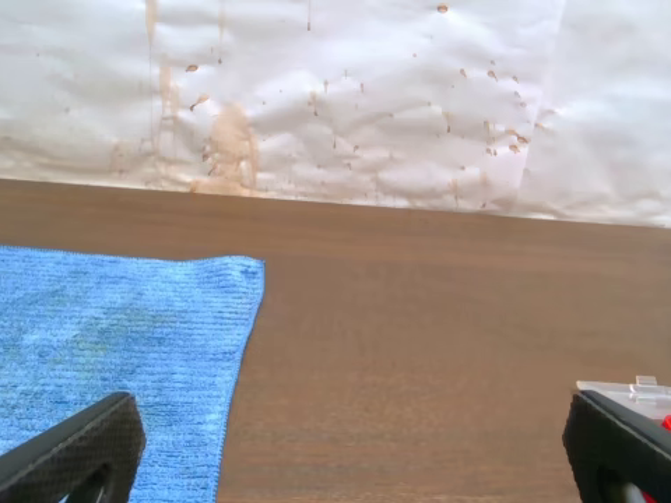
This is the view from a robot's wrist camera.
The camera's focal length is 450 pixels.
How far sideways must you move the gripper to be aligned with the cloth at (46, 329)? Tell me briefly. Something like 9.4 inches to the left.
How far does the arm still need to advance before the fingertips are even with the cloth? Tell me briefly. It's 7.7 inches.
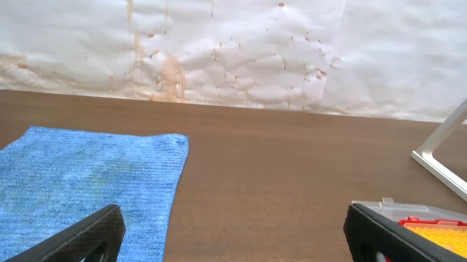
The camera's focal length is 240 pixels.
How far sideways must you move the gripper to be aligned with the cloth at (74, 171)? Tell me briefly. Something like 9.5 inches to the left.
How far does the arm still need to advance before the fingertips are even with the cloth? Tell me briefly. It's 7.8 inches.
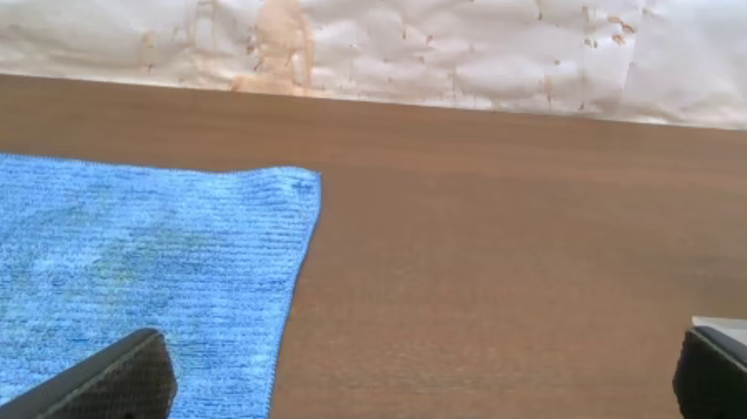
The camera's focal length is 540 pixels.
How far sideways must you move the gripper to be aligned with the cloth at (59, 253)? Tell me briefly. Something like 9.4 inches to the left.
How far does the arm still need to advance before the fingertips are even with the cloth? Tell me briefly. It's 7.7 inches.
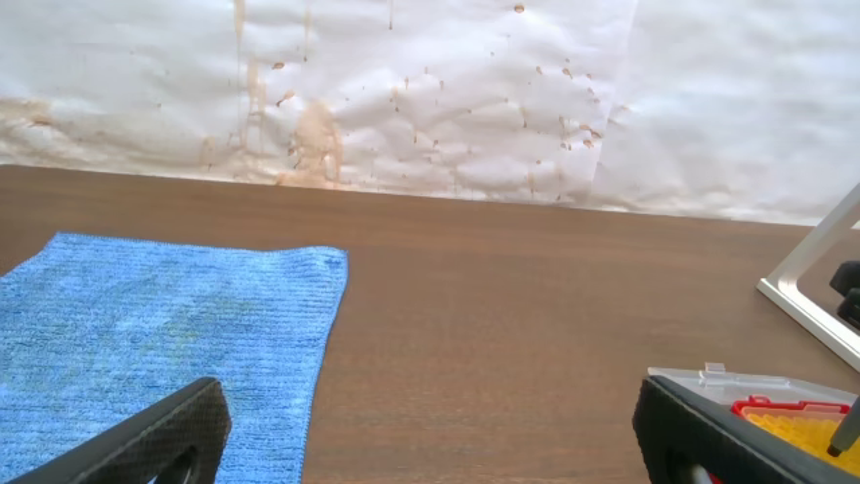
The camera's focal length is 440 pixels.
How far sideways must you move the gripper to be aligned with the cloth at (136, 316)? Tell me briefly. Something like 9.4 inches to the left.
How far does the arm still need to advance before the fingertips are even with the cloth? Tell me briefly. It's 7.7 inches.
